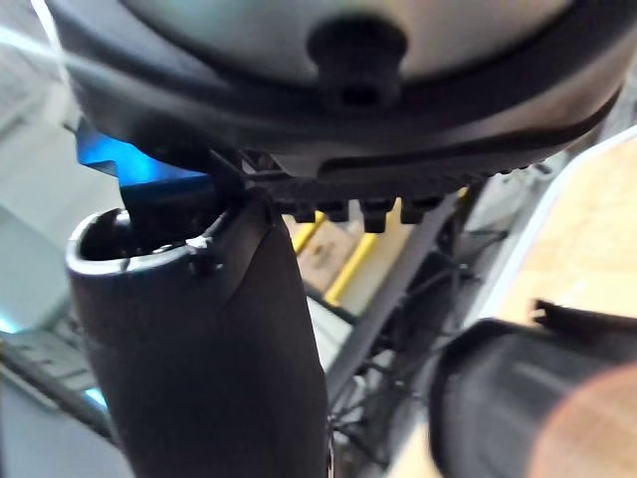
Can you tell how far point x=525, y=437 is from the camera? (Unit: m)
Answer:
0.226 m
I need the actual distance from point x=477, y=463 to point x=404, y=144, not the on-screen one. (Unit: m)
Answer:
0.287 m
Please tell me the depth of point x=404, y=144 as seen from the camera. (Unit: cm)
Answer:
5.6 cm
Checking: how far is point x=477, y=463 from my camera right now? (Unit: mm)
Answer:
239 mm
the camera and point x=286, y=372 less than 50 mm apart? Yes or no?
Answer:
No
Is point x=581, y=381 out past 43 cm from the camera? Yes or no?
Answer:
No
